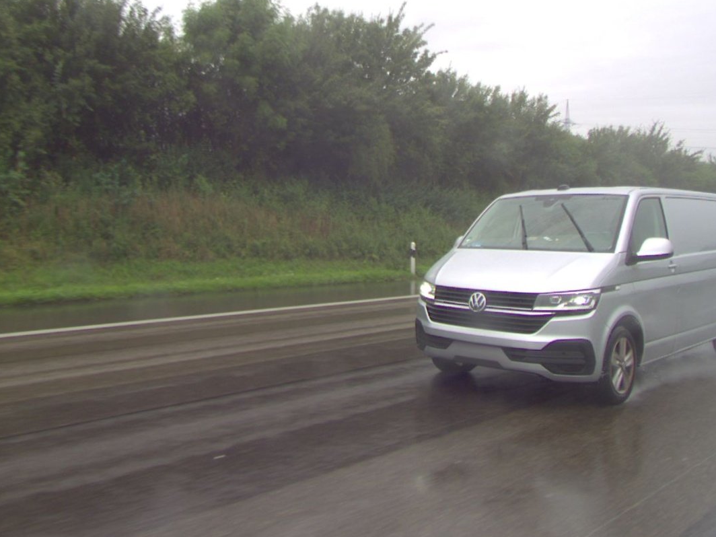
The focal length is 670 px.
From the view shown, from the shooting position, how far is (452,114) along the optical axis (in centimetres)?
3463

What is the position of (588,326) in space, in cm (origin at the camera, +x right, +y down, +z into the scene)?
(192, 46, 597)

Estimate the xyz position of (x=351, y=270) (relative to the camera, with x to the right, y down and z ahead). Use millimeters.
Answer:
(-256, 60, 22483)

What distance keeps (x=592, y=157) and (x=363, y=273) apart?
1169 inches

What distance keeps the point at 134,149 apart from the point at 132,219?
5846mm

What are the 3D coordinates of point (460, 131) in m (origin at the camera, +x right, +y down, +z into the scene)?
(5.29, -6.88, 35.39)

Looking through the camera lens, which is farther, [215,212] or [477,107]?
[477,107]

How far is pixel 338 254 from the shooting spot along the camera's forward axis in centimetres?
2350

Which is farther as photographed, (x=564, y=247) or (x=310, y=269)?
(x=310, y=269)

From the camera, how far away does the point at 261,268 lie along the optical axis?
65.3ft

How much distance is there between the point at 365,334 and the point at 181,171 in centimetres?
1501

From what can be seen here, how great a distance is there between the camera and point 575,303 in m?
6.06

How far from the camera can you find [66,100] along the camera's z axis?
1875cm

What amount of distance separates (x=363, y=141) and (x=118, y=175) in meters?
10.4

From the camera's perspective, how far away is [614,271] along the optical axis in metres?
6.06

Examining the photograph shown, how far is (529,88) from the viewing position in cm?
3887

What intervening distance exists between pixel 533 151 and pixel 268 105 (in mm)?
20853

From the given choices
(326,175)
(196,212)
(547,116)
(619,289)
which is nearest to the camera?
(619,289)

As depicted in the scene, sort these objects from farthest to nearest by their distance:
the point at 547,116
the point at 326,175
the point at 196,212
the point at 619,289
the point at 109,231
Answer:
1. the point at 547,116
2. the point at 326,175
3. the point at 196,212
4. the point at 109,231
5. the point at 619,289

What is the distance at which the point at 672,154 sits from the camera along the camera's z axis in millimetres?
53615

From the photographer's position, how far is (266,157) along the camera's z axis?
91.0ft

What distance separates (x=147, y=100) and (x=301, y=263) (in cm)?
741
